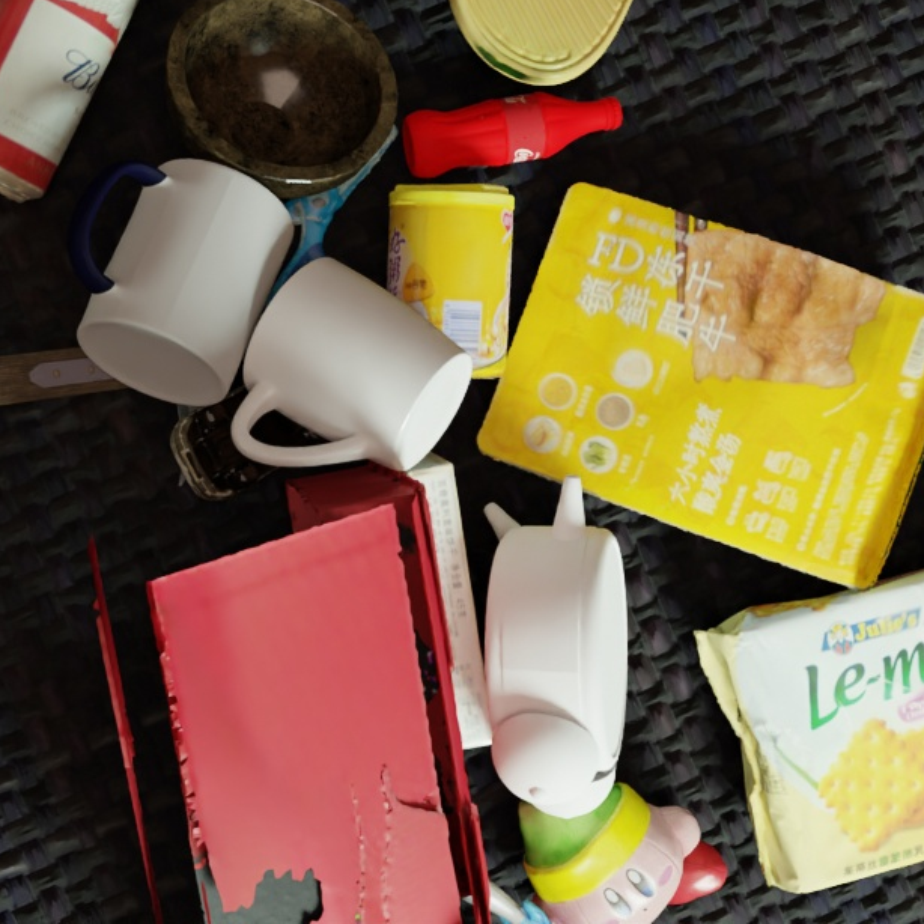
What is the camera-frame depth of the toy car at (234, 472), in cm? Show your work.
Edges: (187, 487), (300, 426)
Real span across the line of sight ≈ 6.8 cm
Span in the image = √((300 - 187)² + (487 - 426)²) = 128 px
Focal length ≈ 1380 px
Depth = focal length × real span / span in the image = 1380 × 6.8 / 128 = 73.3 cm
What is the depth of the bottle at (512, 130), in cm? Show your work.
Edges: (404, 148), (622, 111)
Real span across the line of sight ≈ 12.1 cm
Span in the image = √((622 - 404)² + (148 - 111)²) = 221 px
Depth = focal length × real span / span in the image = 1380 × 12.1 / 221 = 75.6 cm
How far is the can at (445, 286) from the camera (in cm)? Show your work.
Edges: (482, 184), (474, 378)
Real span across the line of sight ≈ 10.4 cm
Span in the image = √((482 - 474)² + (378 - 184)²) = 194 px
Depth = focal length × real span / span in the image = 1380 × 10.4 / 194 = 74.0 cm
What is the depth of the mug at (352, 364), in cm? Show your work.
Edges: (241, 366), (473, 366)
Real span across the line of sight ≈ 11.4 cm
Span in the image = 473 - 241 = 232 px
Depth = focal length × real span / span in the image = 1380 × 11.4 / 232 = 67.8 cm
